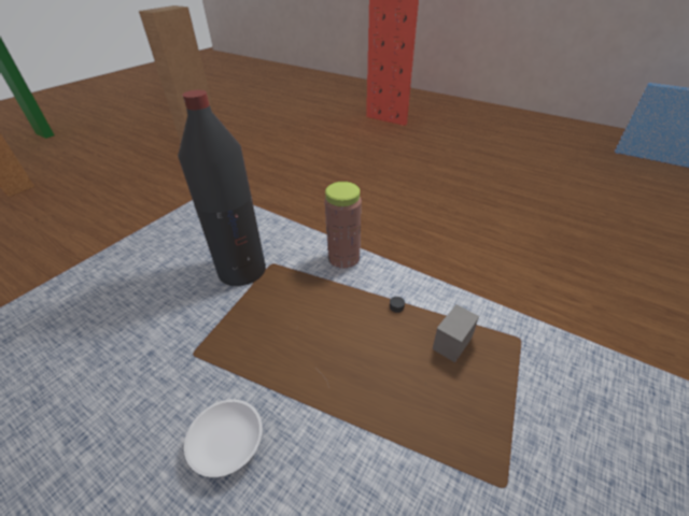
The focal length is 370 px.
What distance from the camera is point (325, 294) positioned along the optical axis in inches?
24.85

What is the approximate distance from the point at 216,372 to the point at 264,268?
0.21 meters

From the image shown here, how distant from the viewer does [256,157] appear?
8.080 feet

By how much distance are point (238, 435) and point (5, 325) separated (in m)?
0.45

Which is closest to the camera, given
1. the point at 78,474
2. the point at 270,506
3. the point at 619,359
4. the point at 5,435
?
the point at 270,506

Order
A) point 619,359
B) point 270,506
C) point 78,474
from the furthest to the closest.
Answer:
point 619,359 > point 78,474 > point 270,506

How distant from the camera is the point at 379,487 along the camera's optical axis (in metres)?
0.41

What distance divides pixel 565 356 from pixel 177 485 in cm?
53.3

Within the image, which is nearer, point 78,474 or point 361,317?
point 78,474

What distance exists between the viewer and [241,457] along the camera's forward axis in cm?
42.9

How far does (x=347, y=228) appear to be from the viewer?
614 millimetres

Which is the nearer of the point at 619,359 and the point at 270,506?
the point at 270,506

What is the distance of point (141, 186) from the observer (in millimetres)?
2195

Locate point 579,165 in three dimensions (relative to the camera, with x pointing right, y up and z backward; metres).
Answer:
(1.475, 0.584, -2.311)

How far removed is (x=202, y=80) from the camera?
2.28 metres

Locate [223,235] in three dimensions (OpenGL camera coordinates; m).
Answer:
(-0.189, 0.034, -0.574)

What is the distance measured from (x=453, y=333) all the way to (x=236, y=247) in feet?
1.17

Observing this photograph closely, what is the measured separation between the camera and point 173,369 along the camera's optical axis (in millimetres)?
526

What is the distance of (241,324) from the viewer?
0.58m

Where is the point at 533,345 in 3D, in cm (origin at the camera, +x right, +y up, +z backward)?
(28.0, -13.0, -54.7)

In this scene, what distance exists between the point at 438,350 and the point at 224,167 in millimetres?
400

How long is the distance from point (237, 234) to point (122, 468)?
33.2cm

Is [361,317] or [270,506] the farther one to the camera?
[361,317]
